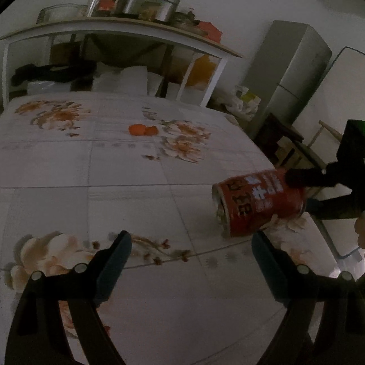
### How far does the grey fridge at pixel (288, 70) lie from the point of view of this shot?
[a] 1199 millimetres
[b] 765 millimetres
a

### What's the spatial distance between the grey fridge at pixel (288, 70) and pixel (269, 81)?
[a] 272 millimetres
[b] 528 millimetres
a

### Estimate the distance between the camera and the red drink can at pixel (259, 205).
[a] 88 millimetres
[b] 145 millimetres
b

### What's the range from the camera to the flowered table at pixel (77, 174)?
[a] 181 millimetres
[b] 104 millimetres
a

